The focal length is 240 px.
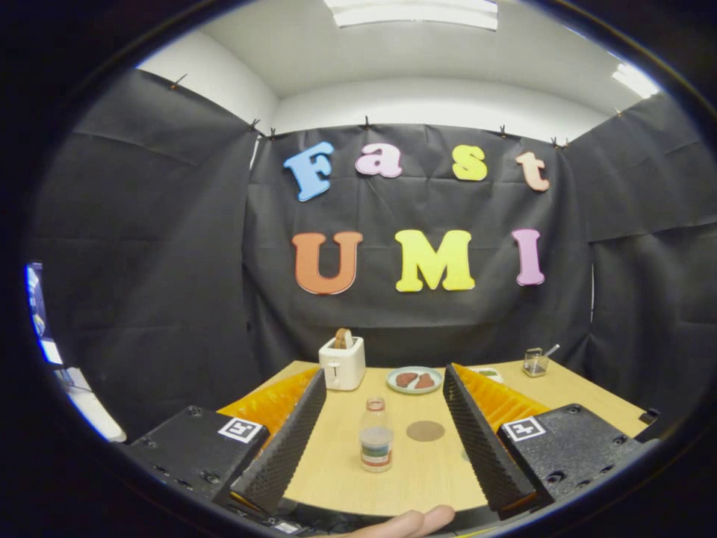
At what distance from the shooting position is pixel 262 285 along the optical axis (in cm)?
107.1

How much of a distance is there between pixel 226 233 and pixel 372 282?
713 millimetres

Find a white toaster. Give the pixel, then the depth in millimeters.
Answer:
(342,362), 715 millimeters

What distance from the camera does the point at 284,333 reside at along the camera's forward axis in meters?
1.076

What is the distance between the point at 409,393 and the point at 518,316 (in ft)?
2.118

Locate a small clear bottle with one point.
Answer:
(376, 436)

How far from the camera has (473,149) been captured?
101.7cm

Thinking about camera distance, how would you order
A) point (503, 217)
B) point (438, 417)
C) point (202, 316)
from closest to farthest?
point (438, 417) < point (202, 316) < point (503, 217)

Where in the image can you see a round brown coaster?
[426,430]

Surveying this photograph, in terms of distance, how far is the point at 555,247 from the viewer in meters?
0.888

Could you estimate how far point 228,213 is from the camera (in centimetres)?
97.0

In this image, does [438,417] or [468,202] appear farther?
[468,202]

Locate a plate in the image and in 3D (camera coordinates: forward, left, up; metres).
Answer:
(414,379), at (0.767, -0.195, -0.462)

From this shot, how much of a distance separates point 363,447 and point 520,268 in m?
1.017

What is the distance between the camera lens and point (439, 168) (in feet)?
3.409

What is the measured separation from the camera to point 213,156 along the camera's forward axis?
841 millimetres

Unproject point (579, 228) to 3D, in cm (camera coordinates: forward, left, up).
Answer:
(83.5, -114.2, 25.7)

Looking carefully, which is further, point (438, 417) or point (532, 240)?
point (532, 240)

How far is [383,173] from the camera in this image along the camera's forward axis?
42.50 inches

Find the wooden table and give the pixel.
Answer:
[376, 478]

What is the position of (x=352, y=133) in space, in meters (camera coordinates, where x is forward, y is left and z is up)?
(1.129, 0.053, 0.858)

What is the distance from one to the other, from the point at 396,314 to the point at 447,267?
12.53 inches

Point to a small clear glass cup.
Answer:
[535,362]
